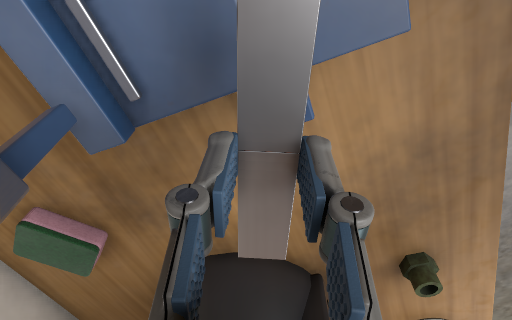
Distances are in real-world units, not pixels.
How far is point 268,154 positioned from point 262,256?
0.076m

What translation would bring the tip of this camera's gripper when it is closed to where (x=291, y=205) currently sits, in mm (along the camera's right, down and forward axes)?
(14, 19, 27)

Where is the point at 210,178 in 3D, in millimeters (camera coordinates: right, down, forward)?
(-17, 7, 111)

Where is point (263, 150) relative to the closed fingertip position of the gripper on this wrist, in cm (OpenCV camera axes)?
(-0.2, -1.0, 0.8)

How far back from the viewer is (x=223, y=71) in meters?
0.188

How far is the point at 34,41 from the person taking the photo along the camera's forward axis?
162 millimetres

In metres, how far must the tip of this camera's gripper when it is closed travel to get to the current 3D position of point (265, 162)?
0.012

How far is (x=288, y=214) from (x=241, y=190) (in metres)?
0.030

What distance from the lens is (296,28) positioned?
0.370 ft

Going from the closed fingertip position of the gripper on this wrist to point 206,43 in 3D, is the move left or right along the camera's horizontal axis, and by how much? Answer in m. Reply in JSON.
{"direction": "left", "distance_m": 0.035}

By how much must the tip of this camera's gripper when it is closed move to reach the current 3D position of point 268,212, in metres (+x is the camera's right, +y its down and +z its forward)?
(0.001, 0.023, 0.030)

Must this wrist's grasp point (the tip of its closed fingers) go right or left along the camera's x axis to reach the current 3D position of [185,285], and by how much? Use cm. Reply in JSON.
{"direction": "left", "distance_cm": 2.3}

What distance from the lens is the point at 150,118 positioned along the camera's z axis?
20.9 cm

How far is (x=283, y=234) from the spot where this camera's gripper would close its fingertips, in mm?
56

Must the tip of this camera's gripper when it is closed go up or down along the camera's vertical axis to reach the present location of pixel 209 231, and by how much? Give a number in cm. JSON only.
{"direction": "down", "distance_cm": 2.0}

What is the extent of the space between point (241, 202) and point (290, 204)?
2.6 centimetres

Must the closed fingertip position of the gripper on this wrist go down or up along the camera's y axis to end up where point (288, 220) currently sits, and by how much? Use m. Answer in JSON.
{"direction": "down", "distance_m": 0.028}

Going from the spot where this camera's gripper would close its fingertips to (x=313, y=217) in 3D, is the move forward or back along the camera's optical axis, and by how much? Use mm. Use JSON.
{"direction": "back", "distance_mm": 26}

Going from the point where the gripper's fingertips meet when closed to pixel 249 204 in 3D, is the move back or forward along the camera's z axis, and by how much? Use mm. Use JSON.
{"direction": "forward", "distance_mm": 28}

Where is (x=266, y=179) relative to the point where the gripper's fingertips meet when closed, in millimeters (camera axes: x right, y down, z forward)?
(0, 4, 17)
